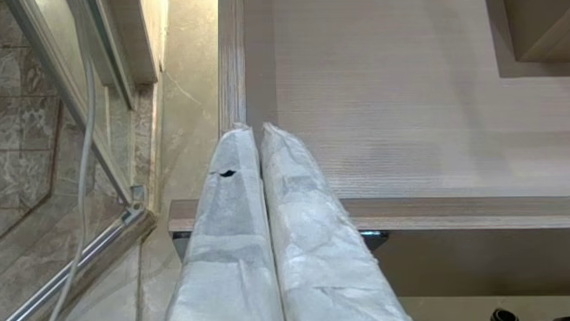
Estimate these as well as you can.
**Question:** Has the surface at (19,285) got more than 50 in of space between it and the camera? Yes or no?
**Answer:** no

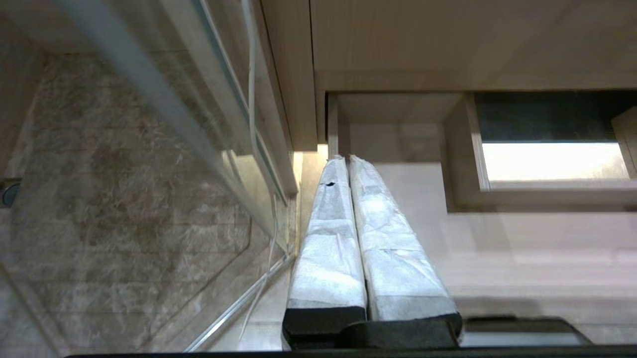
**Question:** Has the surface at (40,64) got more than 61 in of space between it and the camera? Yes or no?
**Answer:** no

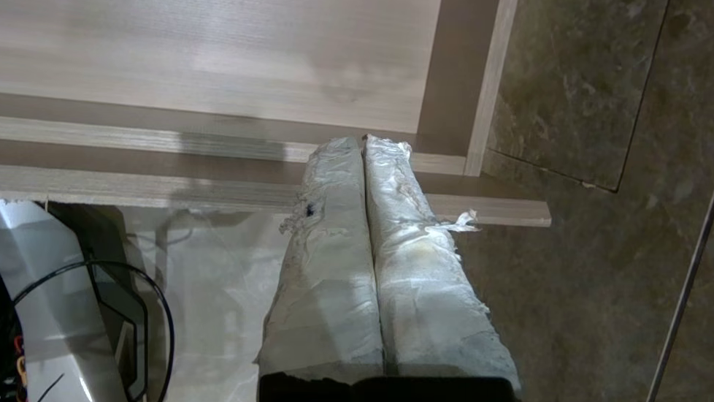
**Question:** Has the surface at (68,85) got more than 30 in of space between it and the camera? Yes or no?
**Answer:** no

